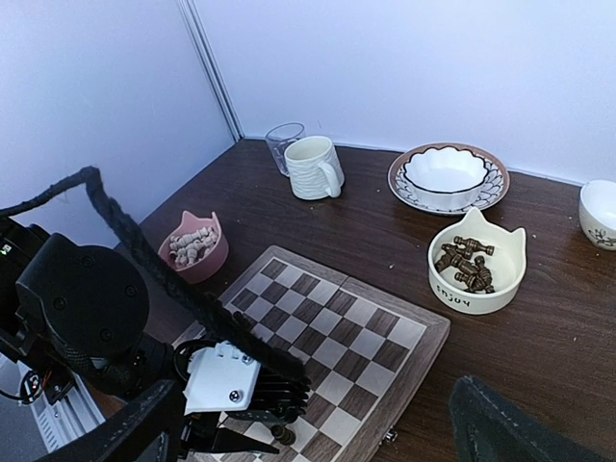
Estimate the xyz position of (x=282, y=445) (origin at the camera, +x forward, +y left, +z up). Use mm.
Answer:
(272, 30, -213)

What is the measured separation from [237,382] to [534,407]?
0.299 m

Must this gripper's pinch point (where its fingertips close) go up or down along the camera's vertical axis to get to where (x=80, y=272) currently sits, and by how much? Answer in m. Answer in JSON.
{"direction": "up", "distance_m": 0.033}

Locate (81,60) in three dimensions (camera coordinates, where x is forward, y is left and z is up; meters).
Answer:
(0.534, 0.517, 0.375)

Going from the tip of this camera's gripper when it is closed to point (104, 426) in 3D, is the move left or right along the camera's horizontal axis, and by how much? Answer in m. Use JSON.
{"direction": "left", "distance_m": 0.054}

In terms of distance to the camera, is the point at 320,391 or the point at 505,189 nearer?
the point at 320,391

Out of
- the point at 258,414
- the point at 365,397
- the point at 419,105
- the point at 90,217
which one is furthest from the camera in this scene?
the point at 90,217

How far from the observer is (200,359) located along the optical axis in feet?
0.638

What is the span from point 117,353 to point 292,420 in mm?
101

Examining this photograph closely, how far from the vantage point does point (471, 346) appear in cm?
32.4

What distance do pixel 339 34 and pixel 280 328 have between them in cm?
55.3

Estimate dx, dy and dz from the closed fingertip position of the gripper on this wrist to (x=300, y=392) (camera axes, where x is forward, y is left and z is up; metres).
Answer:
(0.077, 0.009, -0.038)

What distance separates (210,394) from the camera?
0.555 feet

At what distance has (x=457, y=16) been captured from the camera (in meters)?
0.428

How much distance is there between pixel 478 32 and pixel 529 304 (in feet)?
1.408

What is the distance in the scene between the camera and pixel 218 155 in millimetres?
939

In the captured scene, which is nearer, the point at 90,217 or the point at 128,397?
the point at 128,397

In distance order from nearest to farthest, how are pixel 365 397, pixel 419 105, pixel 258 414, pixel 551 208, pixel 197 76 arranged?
pixel 258 414 < pixel 365 397 < pixel 551 208 < pixel 419 105 < pixel 197 76

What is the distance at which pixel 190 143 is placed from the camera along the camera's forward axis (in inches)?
33.35

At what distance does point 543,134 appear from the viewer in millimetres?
468

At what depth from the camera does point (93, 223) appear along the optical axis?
2.124 feet

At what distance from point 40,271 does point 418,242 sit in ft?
1.466

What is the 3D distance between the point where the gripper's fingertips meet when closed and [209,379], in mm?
114

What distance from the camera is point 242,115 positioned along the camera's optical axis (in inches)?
35.42

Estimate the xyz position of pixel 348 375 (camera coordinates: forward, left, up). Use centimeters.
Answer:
(31.6, -3.7, -15.4)

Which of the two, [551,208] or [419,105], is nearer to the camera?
[551,208]

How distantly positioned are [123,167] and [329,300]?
2.033 ft
